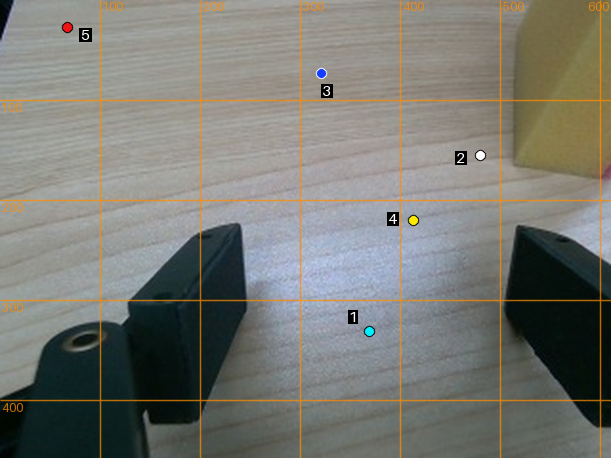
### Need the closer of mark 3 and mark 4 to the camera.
mark 4

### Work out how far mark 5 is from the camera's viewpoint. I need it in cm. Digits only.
16.9

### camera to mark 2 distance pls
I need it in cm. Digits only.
12.7

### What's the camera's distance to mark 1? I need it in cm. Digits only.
10.3

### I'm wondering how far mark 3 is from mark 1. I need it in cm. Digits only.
9.5

